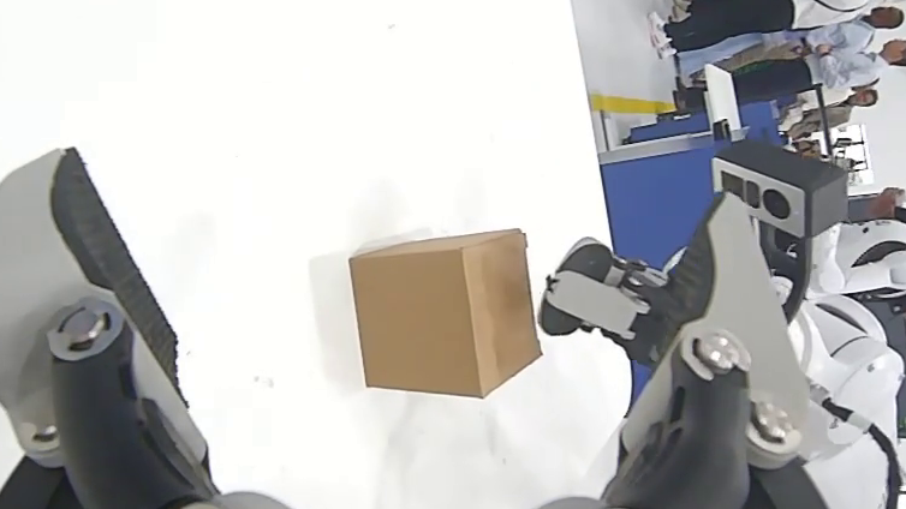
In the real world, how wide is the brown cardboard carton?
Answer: 10.6 centimeters
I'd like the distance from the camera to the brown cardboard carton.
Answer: 31.6 centimeters
